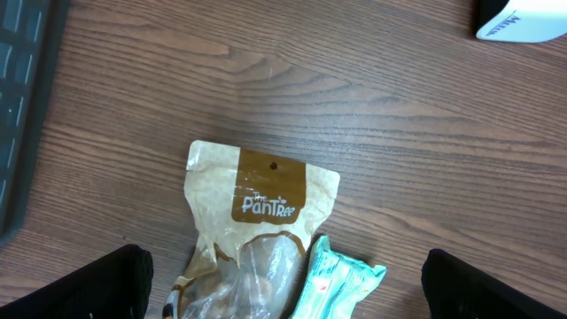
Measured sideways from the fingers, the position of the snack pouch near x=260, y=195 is 2 cm to the left.
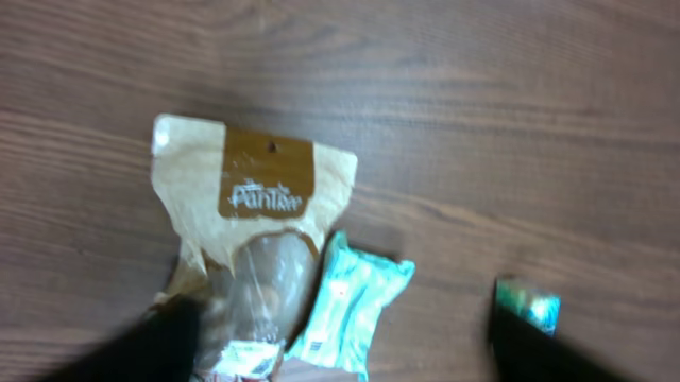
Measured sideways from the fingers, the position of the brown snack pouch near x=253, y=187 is 6 cm to the left.
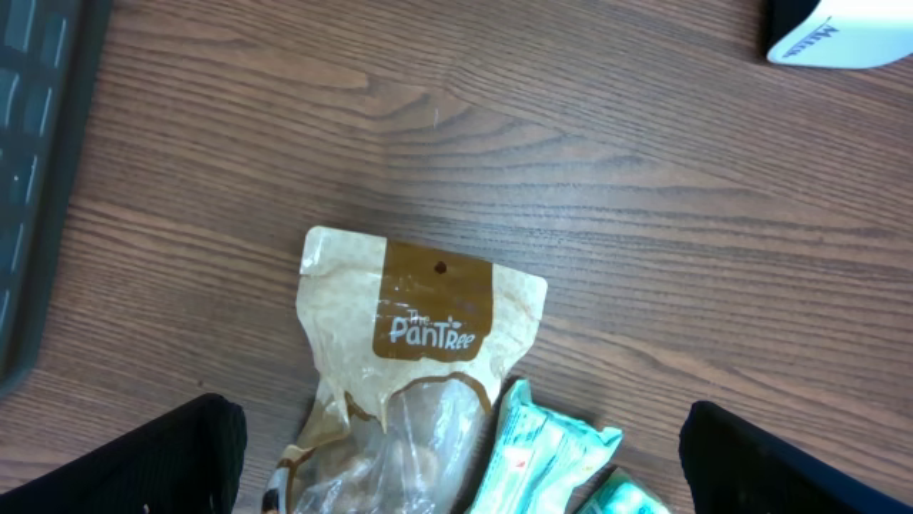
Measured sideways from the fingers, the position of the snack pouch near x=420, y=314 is 2 cm to the left.
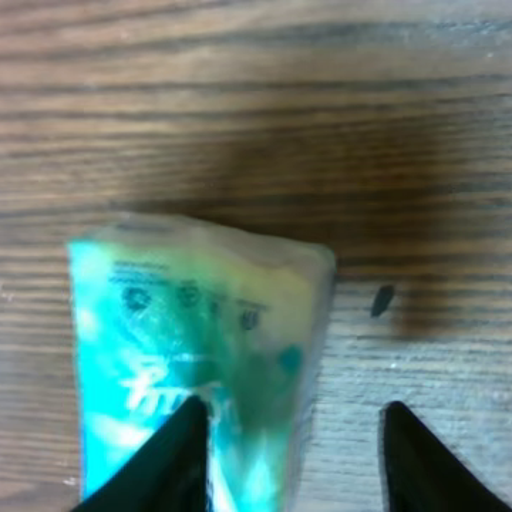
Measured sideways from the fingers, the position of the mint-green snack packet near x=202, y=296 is 2 cm to the left.
